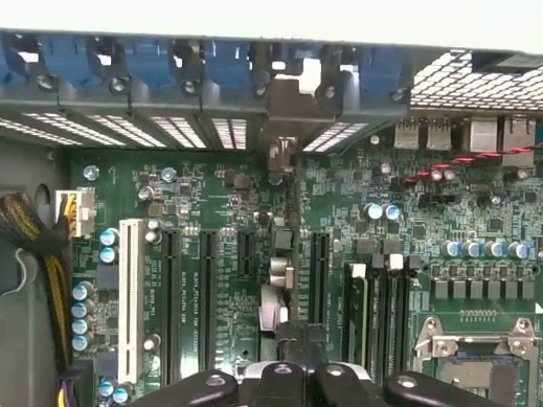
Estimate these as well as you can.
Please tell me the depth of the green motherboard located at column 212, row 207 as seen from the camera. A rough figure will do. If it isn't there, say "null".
Close to 23 centimeters.

